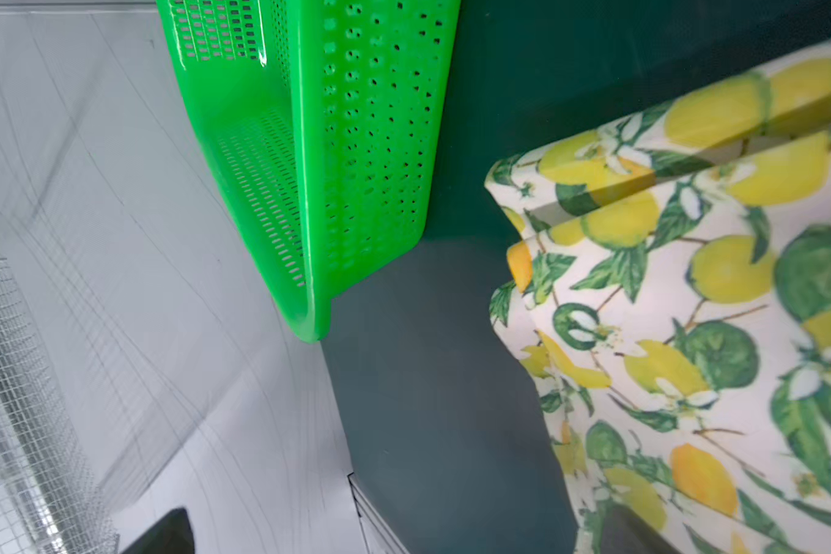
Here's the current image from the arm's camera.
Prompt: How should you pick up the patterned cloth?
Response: Pinch a raised fold or loose edge gently between your fingers and lift it slowly.

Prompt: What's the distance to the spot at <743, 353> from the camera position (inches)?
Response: About 4.6 inches.

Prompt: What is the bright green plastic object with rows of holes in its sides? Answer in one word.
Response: Basket

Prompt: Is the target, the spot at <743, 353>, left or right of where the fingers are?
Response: Right.

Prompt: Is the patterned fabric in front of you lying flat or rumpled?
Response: It is rumpled, with folds along its upper part.

